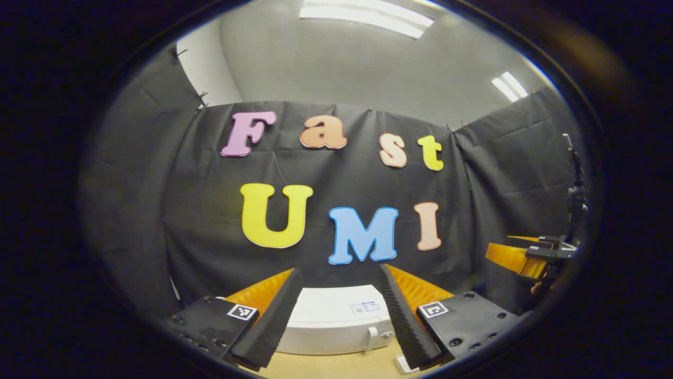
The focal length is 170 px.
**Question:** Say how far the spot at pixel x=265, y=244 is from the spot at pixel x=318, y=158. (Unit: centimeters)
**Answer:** About 53.5cm.

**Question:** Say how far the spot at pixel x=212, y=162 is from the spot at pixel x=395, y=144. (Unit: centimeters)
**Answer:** About 104.8cm.

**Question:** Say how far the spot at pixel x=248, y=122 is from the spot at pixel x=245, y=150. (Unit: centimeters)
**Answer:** About 22.4cm.

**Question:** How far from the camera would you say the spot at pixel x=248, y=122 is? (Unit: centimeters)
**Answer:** About 80.8cm.

